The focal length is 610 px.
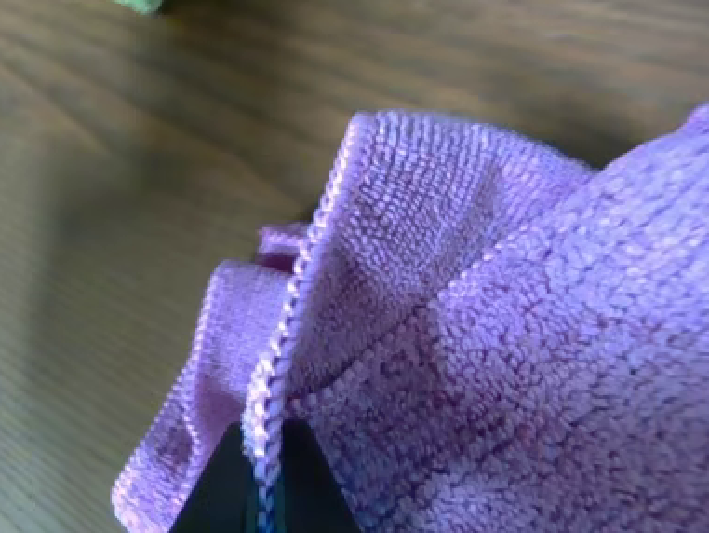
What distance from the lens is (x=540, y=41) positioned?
189 mm

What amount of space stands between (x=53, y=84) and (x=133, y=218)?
77 mm

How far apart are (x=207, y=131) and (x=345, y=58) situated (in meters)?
0.054

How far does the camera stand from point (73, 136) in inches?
8.78

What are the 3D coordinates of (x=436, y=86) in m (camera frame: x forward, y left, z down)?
(0.194, -0.025, -0.057)

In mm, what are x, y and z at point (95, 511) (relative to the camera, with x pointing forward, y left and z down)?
(187, 83, 79)

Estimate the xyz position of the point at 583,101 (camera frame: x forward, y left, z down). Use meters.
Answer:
(0.182, -0.065, -0.047)

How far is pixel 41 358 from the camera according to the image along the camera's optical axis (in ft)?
0.669

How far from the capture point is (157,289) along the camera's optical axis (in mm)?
199

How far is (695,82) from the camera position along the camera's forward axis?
177 millimetres

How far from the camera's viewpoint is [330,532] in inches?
2.43

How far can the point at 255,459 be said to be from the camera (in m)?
0.077

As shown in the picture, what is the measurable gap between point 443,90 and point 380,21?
3.5 centimetres

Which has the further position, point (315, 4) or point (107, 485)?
point (315, 4)

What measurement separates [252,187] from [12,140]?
0.374 feet

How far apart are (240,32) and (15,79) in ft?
0.346

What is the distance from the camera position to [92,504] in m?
0.187

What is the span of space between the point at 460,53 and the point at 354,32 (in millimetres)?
37

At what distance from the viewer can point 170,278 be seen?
0.654 feet

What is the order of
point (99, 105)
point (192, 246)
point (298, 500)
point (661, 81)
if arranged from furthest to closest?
1. point (99, 105)
2. point (192, 246)
3. point (661, 81)
4. point (298, 500)

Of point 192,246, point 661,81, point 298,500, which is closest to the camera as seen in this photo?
point 298,500

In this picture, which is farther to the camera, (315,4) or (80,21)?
(80,21)

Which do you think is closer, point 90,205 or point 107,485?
point 107,485
